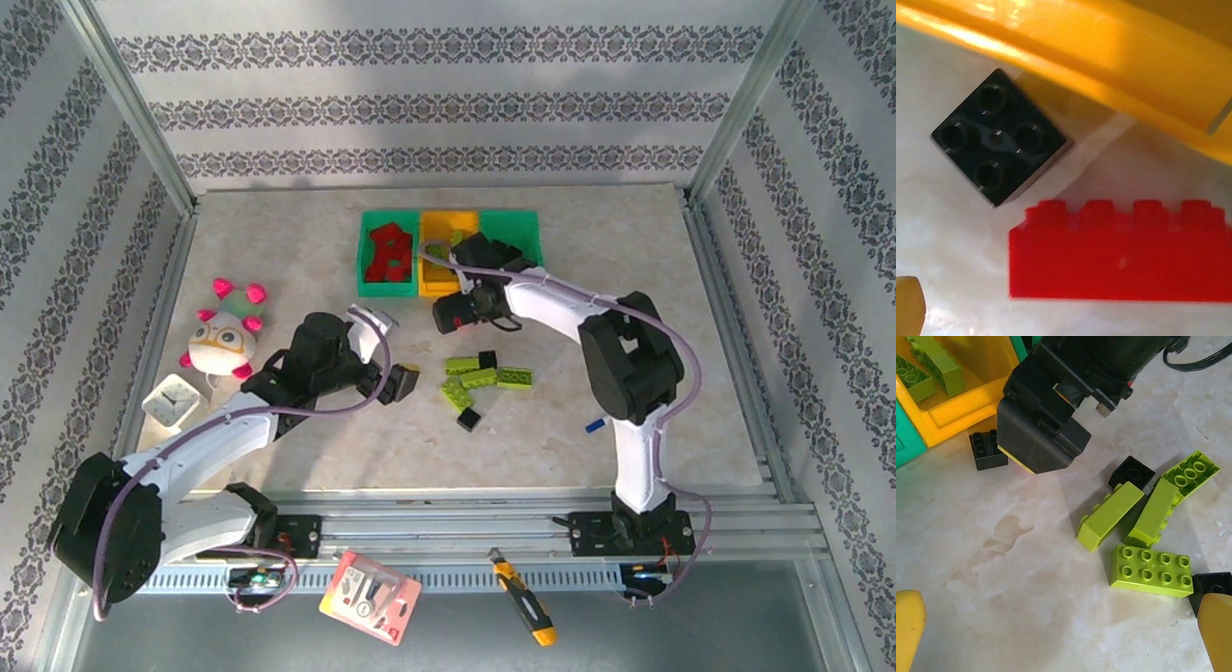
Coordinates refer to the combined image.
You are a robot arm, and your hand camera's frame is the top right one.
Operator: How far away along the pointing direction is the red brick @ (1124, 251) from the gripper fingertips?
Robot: Roughly 0.8 cm ahead of the tips.
